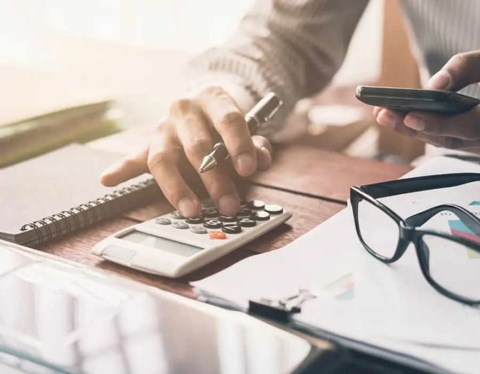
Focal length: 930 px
### I need the length of the white calculator located at (x=189, y=238).
1. 61.5cm
2. 13.0cm
3. 28.3cm
2.

### which of the black binder clip located at (x=280, y=306) and the white calculator located at (x=189, y=238) does the camera see from farther away
1. the white calculator
2. the black binder clip
1.

### What is the depth value of the pen located at (x=253, y=124)?
1. 140.1cm
2. 37.5cm
3. 72.5cm
3.

